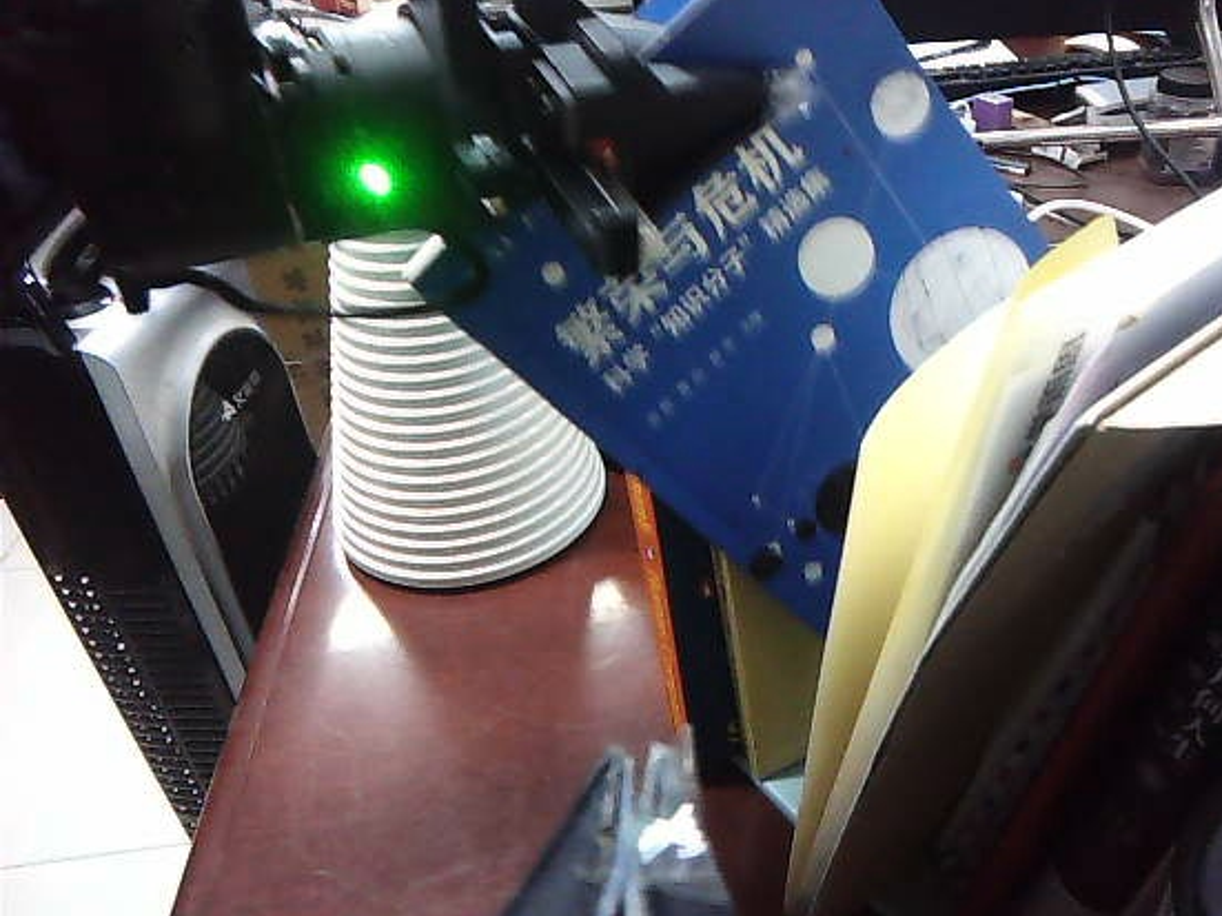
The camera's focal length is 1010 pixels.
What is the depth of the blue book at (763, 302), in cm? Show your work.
Actual size ≈ 16.1 cm
Edges: (626, 467), (938, 95)
Apparent size = √((938 - 626)² + (467 - 95)²) = 486 px
Depth = focal length · actual size / apparent size = 1010 · 16.1 / 486 = 33.5 cm
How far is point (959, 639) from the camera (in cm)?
22.8
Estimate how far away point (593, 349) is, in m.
0.316
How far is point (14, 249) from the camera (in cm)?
23.9
